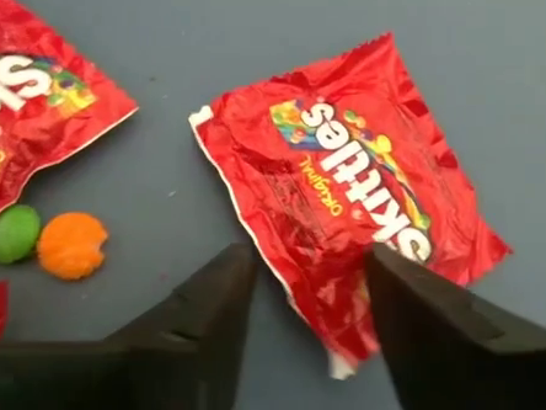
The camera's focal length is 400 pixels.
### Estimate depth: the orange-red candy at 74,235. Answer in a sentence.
That's 93 millimeters.

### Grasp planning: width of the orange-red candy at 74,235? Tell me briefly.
Best guess: 15 millimeters.

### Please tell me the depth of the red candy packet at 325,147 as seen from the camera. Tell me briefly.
Approximately 102 millimeters.

